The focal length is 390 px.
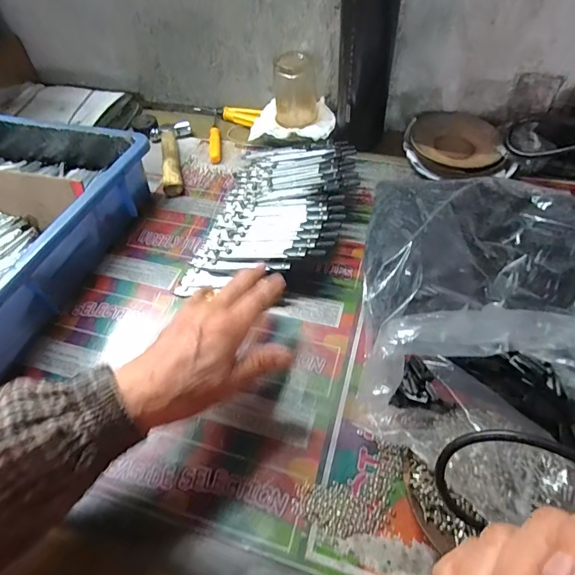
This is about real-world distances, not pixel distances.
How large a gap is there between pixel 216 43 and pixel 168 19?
0.073 m

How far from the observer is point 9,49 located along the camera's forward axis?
1.997 ft

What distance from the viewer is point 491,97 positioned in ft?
1.665

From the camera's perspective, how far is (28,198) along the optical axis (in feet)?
1.438

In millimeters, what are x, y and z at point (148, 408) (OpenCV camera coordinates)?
(-83, 72, 234)

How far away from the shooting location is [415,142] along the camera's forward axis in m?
0.510

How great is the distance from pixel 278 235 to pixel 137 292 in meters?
0.158

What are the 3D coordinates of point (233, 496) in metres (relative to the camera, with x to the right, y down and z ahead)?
(-0.039, 0.152, 0.285)

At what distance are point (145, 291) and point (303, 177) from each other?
8.65 inches

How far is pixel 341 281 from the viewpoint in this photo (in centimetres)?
40.7

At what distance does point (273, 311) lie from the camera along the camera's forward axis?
1.258 feet

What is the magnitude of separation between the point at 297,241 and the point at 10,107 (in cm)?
54.7

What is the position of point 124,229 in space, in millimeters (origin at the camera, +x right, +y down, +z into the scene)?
(-193, -68, 464)

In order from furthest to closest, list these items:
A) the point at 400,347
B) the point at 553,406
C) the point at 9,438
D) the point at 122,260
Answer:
the point at 122,260 > the point at 553,406 > the point at 400,347 > the point at 9,438

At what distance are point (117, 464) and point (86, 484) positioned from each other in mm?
79

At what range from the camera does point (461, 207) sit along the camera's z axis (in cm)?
38.1

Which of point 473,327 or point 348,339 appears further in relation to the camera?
point 348,339

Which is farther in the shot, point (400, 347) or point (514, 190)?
point (514, 190)

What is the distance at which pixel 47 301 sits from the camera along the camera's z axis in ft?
1.236

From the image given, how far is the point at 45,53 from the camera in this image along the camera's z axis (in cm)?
63.9

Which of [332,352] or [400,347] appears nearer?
[400,347]

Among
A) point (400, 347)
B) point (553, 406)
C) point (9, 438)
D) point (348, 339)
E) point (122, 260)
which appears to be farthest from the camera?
point (122, 260)

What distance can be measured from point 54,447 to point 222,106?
1.824ft
